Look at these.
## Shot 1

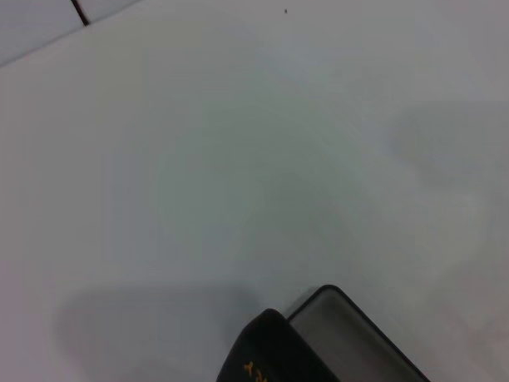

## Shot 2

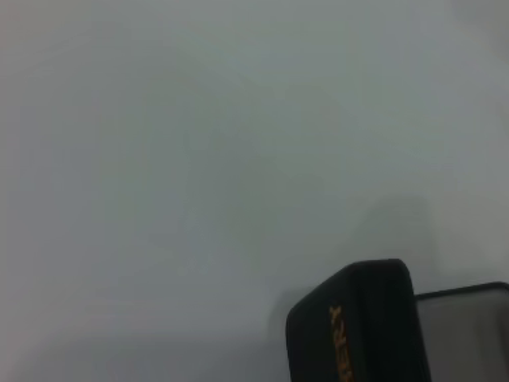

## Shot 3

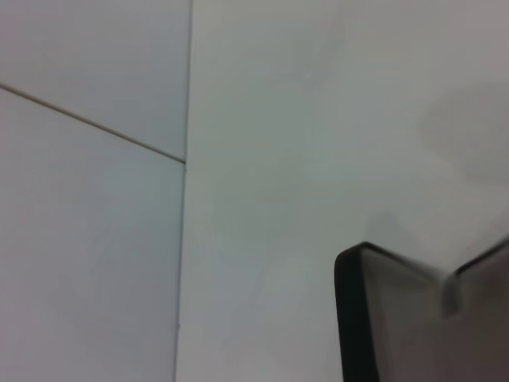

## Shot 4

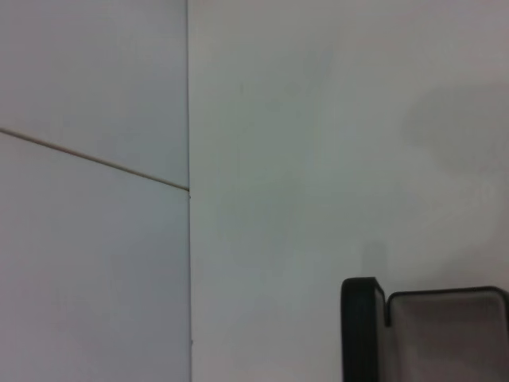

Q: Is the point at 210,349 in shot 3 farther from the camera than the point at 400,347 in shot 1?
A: Yep
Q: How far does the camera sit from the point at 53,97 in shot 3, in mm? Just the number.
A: 357
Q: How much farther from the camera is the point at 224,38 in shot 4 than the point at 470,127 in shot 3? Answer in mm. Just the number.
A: 200
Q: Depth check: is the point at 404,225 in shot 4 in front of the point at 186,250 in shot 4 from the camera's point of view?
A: Yep
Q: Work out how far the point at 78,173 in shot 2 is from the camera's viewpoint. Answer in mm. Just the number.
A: 321
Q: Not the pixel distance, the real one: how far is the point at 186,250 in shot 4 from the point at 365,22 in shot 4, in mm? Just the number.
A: 231
